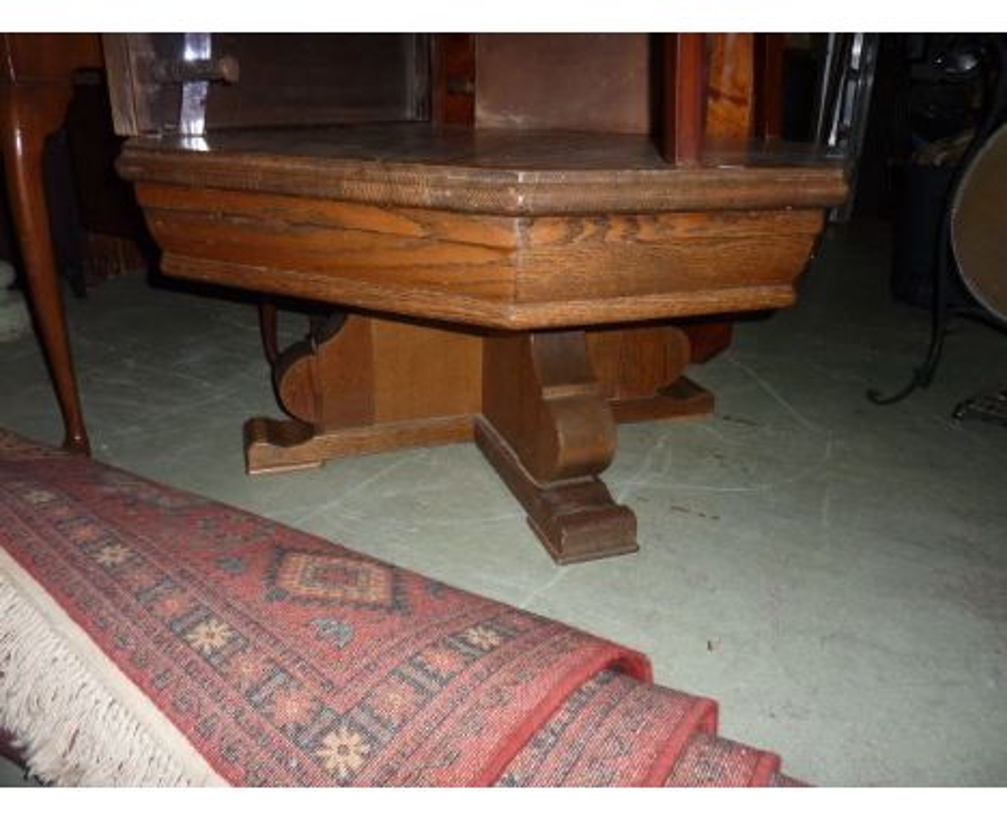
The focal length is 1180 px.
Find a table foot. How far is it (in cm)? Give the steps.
Pixel: (562, 506)
Edge pixels: (476, 442), (633, 551)
Apparent span = sqrt((633 - 476)^2 + (551 - 442)^2) = 191 px
Real span: about 19.3 cm
Depth = focal length * real span / apparent span = 1180 * 19.3 / 191 = 119.2 cm
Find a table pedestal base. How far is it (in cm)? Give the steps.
Pixel: (487, 407)
Edge pixels: (276, 390), (706, 412)
Apparent span = sqrt((706 - 276)^2 + (412 - 390)^2) = 431 px
Real span: about 50.0 cm
Depth = focal length * real span / apparent span = 1180 * 50.0 / 431 = 136.9 cm
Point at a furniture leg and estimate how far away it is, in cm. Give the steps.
Pixel: (554, 442)
Edge pixels: (517, 334), (592, 558)
Apparent span = sqrt((592 - 517)^2 + (558 - 334)^2) = 236 px
Real span: about 24.4 cm
Depth = focal length * real span / apparent span = 1180 * 24.4 / 236 = 122.0 cm
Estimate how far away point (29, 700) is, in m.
0.870
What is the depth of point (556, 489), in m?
1.227
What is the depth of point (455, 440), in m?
1.433
